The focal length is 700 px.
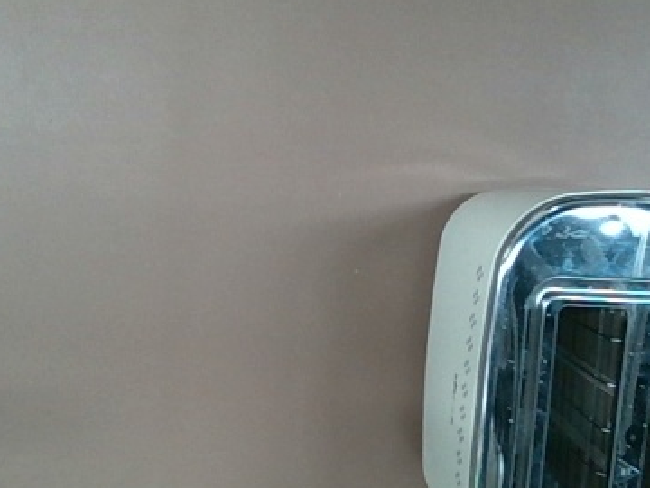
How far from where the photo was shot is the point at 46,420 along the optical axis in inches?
20.99

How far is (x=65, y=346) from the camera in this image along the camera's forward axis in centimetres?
52.8

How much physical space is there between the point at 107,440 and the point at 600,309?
377mm

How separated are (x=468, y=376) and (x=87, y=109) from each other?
33.3 cm

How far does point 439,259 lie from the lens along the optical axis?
508 mm

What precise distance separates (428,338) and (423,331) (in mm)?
14

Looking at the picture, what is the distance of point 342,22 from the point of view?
514mm

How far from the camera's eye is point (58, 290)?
524 millimetres

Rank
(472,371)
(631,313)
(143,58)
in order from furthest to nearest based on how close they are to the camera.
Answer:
(143,58) > (472,371) > (631,313)

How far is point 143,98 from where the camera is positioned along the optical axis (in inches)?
20.23

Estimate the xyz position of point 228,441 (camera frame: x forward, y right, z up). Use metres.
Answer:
(0.539, -0.076, -0.155)

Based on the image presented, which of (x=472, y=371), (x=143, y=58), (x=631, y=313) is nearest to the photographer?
(x=631, y=313)

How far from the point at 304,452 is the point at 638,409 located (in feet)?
0.88

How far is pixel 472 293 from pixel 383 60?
0.21 metres

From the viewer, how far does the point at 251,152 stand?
520mm

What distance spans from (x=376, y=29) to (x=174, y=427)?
0.34 meters

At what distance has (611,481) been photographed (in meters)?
0.36

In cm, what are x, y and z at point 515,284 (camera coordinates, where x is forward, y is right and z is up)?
(35.1, 9.5, -2.1)

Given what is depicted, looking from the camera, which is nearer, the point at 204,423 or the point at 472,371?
the point at 472,371

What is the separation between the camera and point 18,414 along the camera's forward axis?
0.53 meters

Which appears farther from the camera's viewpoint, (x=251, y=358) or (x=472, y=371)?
(x=251, y=358)

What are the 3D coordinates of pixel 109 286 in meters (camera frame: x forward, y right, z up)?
(0.525, -0.164, -0.032)

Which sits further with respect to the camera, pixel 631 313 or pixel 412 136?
pixel 412 136
